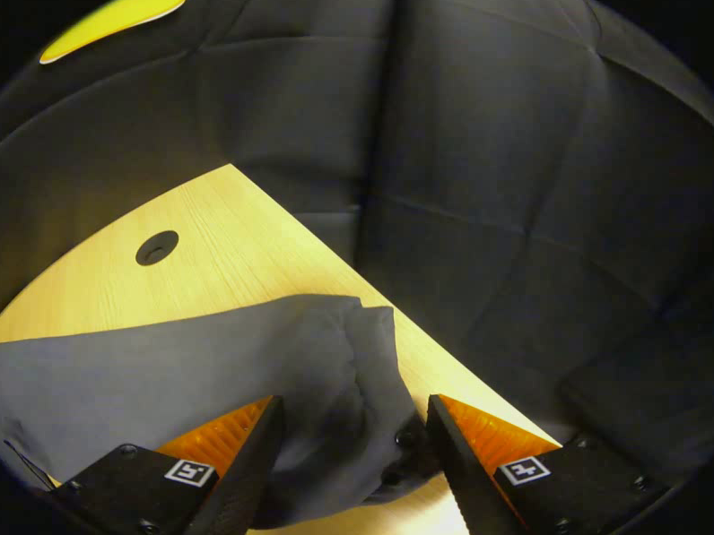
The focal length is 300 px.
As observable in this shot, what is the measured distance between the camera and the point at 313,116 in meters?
0.385

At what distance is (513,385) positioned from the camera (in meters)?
0.530

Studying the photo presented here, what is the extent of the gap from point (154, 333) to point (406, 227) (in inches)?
16.04

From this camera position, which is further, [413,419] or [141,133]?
[141,133]

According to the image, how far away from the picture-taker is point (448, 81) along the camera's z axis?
1.002ft

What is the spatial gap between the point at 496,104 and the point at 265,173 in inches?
14.34

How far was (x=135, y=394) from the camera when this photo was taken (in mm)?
134

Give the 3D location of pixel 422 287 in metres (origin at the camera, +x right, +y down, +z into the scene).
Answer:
(0.122, 0.041, 0.527)

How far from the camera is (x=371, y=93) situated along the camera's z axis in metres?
0.383

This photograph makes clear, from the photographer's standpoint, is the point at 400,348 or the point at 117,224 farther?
the point at 117,224

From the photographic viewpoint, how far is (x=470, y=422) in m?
0.100

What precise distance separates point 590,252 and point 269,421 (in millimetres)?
478

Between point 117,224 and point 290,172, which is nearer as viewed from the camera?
point 117,224

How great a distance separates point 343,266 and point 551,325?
1.440ft

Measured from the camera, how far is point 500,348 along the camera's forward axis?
508mm

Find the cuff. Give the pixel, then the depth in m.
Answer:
(362, 417), 0.134 m

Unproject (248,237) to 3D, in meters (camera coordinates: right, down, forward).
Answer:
(-0.103, -0.034, 0.258)

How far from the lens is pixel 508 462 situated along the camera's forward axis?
6.5 cm
